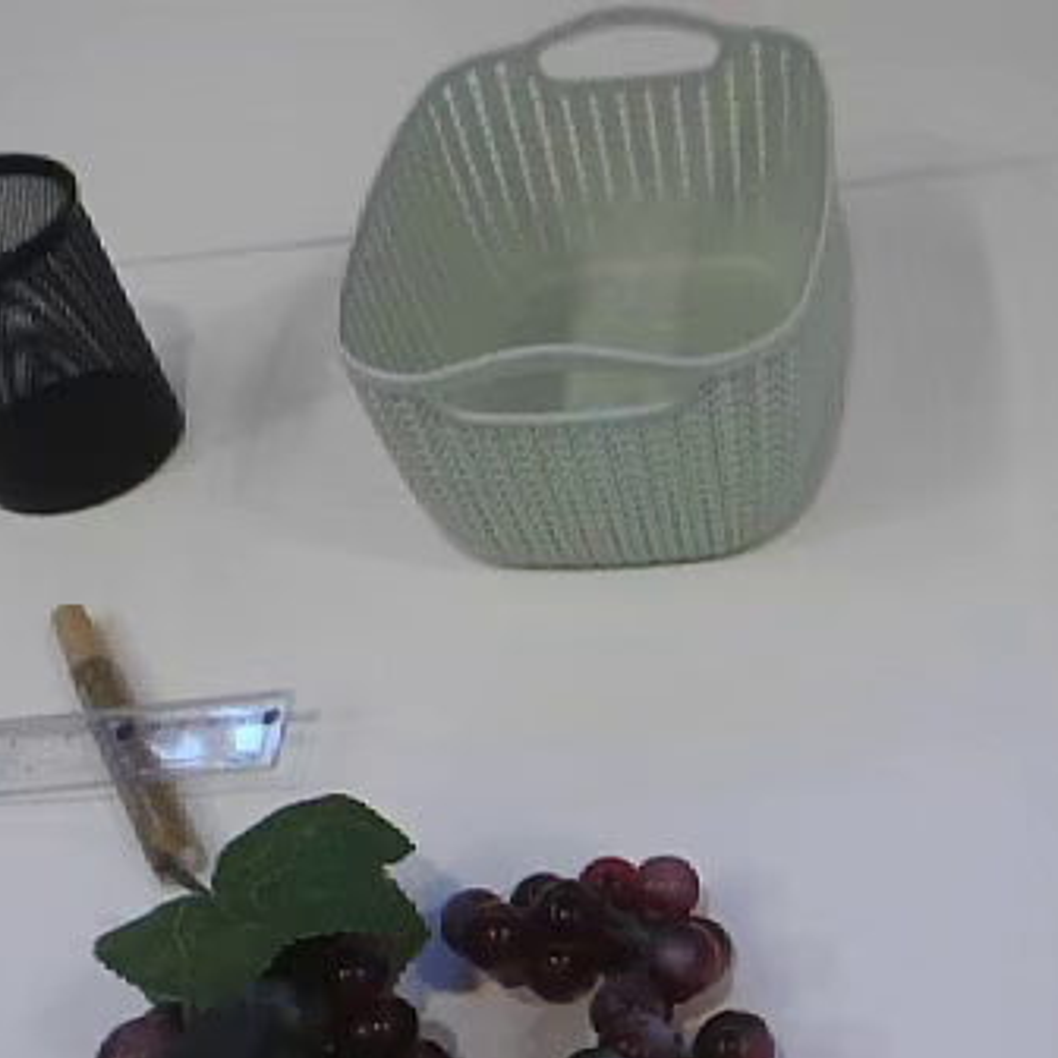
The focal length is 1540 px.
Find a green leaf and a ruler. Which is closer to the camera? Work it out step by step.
Green leaf: at (303, 873), depth ≈ 36.1 cm
Ruler: at (1, 757), depth ≈ 48.6 cm
Compare the depths: 36.1 < 48.6
Answer: green leaf
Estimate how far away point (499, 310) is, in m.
0.607
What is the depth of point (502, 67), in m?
0.571
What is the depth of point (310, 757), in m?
0.478
